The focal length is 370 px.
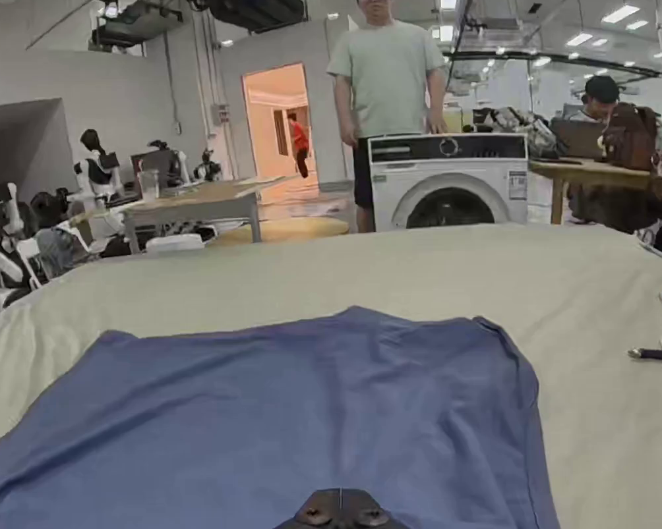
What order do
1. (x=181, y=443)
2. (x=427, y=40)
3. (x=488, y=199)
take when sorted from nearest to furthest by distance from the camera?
1. (x=181, y=443)
2. (x=488, y=199)
3. (x=427, y=40)

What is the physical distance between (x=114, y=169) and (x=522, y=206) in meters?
3.836

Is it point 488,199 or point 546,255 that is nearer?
point 546,255

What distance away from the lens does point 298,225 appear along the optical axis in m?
2.115

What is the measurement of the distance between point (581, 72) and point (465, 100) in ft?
8.833

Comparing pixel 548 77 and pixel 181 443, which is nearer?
pixel 181 443

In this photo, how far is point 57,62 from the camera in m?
3.770

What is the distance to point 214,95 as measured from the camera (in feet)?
19.555

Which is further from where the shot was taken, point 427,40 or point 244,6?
point 244,6

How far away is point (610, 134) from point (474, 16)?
7.281 metres

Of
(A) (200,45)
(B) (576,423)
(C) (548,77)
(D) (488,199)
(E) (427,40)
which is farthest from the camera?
(C) (548,77)

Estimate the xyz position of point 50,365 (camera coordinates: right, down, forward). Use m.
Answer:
(-0.506, 0.158, 0.534)

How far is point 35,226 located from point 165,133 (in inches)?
104.53

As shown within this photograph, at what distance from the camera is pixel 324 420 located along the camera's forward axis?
0.339 m

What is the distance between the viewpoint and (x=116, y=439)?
1.112 ft

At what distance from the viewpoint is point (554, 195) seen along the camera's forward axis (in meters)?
1.248

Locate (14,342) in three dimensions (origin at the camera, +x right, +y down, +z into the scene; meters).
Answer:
(-0.733, 0.143, 0.653)

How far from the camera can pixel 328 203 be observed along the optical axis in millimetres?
5260

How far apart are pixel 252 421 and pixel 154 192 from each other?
133.6 centimetres

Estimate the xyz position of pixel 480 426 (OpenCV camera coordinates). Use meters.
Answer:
(0.134, 0.140, 0.293)

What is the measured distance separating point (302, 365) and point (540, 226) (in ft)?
2.984

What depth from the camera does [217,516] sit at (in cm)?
24.0

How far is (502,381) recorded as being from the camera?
1.118ft
